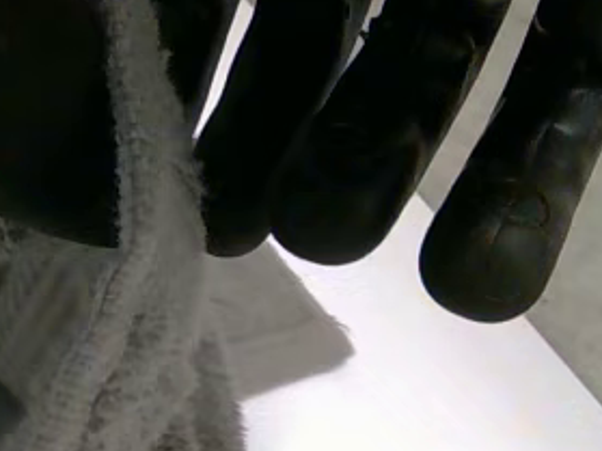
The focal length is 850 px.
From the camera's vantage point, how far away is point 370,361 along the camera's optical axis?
38.5 cm

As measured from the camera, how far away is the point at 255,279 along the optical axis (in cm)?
35.5

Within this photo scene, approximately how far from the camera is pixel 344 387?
1.147 feet

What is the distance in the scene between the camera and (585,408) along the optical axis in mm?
609

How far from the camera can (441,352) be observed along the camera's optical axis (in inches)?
18.37

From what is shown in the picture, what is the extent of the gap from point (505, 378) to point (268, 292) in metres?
0.223

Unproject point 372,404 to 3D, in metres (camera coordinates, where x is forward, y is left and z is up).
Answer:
(0.358, -0.030, -0.076)

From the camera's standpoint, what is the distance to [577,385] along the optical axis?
63.7cm

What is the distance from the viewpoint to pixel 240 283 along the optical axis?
1.126 ft

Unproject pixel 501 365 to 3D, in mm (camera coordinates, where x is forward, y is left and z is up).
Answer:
(532, -123, -87)

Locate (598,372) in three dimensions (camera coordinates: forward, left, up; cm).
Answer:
(65.1, -22.2, -11.1)

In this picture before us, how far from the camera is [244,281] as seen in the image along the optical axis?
0.348m

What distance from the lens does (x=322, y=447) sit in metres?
0.307

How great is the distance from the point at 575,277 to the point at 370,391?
1.093 feet
